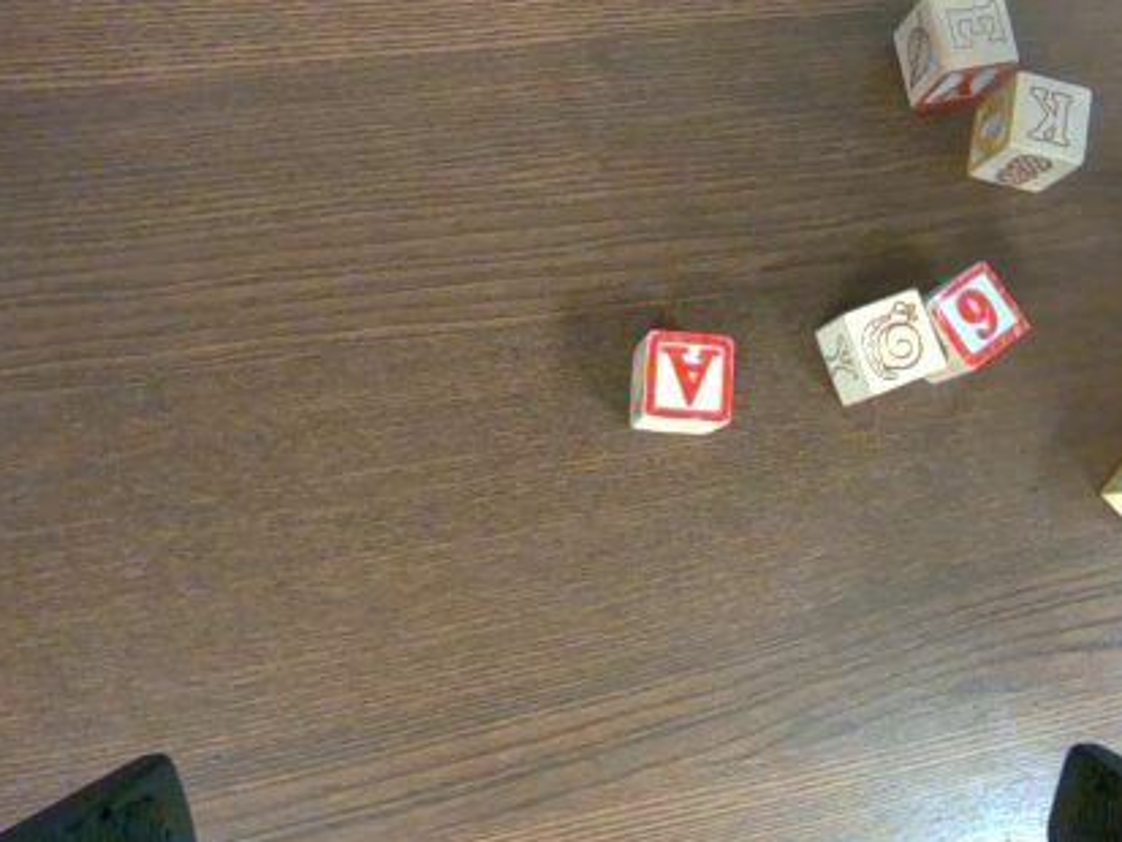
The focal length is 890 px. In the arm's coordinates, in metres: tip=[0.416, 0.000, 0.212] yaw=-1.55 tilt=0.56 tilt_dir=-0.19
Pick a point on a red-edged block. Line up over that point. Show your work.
Red-edged block: at (683, 368)
Spot straight below the gripper: (541, 639)
Error right in the image ≈ 0.044 m
Error up in the image ≈ 0.092 m
Image right, in the arm's axes = (cos(yaw), sin(yaw)) = (cos(-1.55), sin(-1.55)) = (0.021, -1.000)
Image up, in the arm's axes = (-sin(yaw), cos(yaw)) = (1.000, 0.021)
Move = error right * image right + error up * image up = 0.044 * (0.021, -1.000) + 0.092 * (1.000, 0.021) = (0.093, -0.042) m
Goal = tip + move = (0.416, 0.000) + (0.093, -0.042) = (0.509, -0.042) m
Length of the move = sqrt(0.093^2 + (-0.042)^2) = 0.102 m
Lined up before moving (within 0.02 m)? 0.102 >= 0.02, so no
